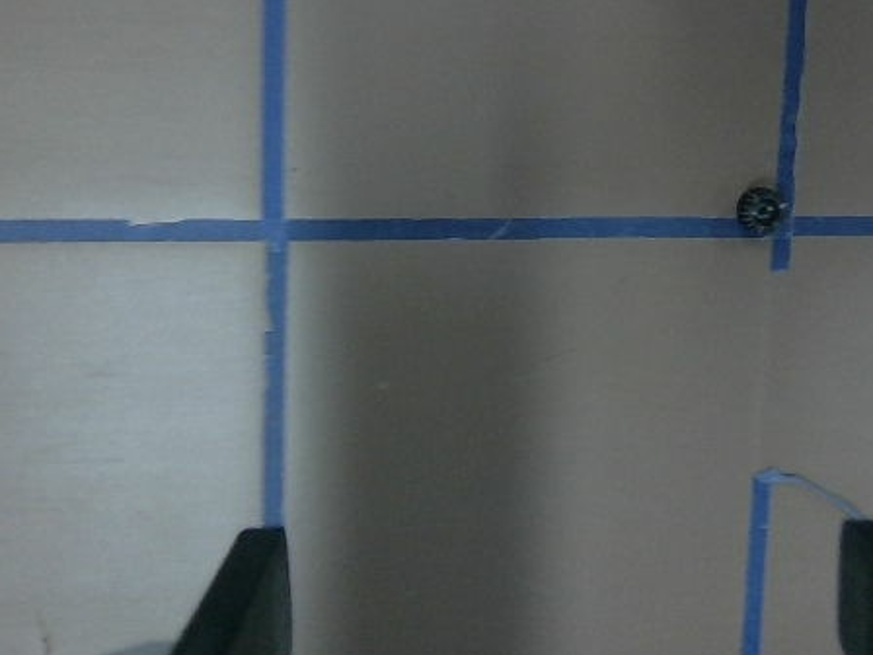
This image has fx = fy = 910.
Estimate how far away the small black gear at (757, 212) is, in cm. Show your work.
Physical size ≈ 2.4 cm
Opposite edges: (743, 227), (779, 191)
Size in the image = √((779 - 743)² + (227 - 191)²) = 51 px
Depth = focal length × physical size / size in the image = 910 × 2.4 / 51 = 42.8 cm
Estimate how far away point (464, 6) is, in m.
0.41
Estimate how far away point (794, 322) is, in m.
0.46
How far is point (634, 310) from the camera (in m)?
0.44
